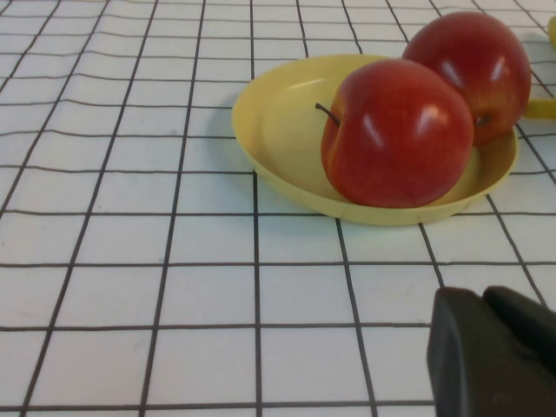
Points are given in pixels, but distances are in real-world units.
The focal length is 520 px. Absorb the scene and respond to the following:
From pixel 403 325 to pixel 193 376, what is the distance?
0.330 feet

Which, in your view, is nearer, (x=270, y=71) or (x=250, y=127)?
(x=250, y=127)

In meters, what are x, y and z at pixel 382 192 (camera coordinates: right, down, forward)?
(0.056, -0.012, 0.274)

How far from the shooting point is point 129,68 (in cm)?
42.9

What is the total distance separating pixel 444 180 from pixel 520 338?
192 millimetres

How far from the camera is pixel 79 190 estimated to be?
0.316 meters

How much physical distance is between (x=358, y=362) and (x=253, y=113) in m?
0.199

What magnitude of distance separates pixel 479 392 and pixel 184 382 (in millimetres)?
174

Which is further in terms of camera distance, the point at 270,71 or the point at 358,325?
the point at 270,71

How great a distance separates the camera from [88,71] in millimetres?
423

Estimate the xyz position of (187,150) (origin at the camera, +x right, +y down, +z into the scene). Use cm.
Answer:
(-5.8, -4.3, 34.9)

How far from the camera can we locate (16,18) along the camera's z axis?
49.5 cm

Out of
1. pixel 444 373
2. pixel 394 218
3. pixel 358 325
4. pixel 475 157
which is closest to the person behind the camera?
pixel 444 373

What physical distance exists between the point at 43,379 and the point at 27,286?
5.6 cm

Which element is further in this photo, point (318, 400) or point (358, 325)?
point (358, 325)

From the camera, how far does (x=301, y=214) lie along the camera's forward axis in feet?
1.004

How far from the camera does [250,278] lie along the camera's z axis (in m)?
0.269

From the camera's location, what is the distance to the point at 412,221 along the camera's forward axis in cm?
29.3

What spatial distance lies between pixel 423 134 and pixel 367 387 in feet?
0.400

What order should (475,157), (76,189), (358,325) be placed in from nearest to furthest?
1. (358,325)
2. (76,189)
3. (475,157)

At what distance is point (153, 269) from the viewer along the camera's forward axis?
0.891 ft

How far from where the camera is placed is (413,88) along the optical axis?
0.852ft

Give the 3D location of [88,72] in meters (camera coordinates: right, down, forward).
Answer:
(-0.149, -0.115, 0.422)
